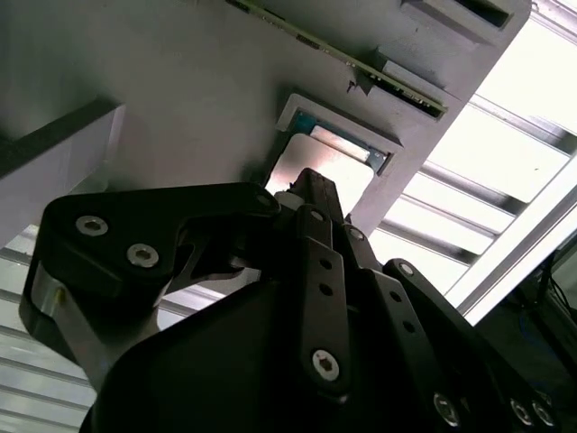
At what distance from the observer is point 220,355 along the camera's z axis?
64 millimetres

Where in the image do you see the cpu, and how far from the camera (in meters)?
[320, 165], 0.163 meters

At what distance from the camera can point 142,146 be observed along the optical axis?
17.7 centimetres

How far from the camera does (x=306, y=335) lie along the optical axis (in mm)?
68

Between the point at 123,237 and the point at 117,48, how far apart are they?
116 mm

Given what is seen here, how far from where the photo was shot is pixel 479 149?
0.587 feet

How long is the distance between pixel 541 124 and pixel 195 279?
0.176 m

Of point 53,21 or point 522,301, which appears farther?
point 522,301

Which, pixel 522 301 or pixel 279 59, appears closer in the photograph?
pixel 279 59

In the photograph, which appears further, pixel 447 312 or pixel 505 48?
pixel 505 48

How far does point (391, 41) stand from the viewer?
0.149 meters

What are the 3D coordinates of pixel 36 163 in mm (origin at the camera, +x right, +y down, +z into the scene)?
(-82, -16, 116)

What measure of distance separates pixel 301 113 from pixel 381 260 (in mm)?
108

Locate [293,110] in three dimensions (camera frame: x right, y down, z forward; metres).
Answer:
(0.003, -0.044, 0.154)

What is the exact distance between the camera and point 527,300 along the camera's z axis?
0.919m

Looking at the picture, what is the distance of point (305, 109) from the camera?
15.4 centimetres

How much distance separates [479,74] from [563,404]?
2205 millimetres

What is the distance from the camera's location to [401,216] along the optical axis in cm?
20.2
